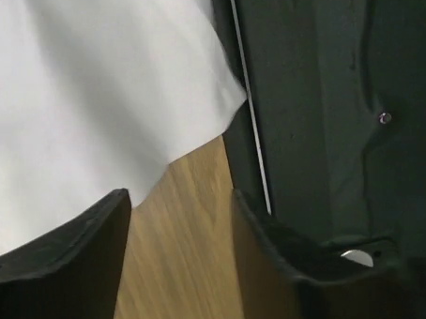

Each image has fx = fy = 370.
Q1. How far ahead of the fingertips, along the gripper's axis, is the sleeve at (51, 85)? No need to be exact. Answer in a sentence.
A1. The axial distance from the jaws to the sleeve at (51, 85) is 7 cm.

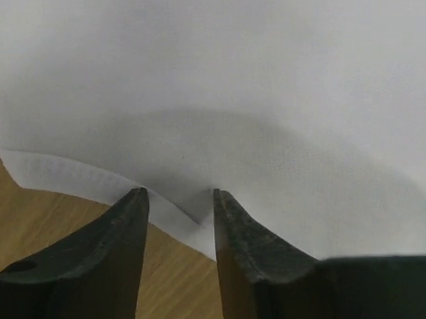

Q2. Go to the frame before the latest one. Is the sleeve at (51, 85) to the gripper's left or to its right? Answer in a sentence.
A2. With the gripper as reference, the sleeve at (51, 85) sits to the left.

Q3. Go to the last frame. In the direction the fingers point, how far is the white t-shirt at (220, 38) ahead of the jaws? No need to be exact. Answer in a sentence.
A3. In the gripper's forward direction, the gap from the tips to the white t-shirt at (220, 38) measures 4 cm.

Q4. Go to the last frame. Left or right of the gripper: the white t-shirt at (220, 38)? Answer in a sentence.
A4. Relative to my fingers, the white t-shirt at (220, 38) is on my right.

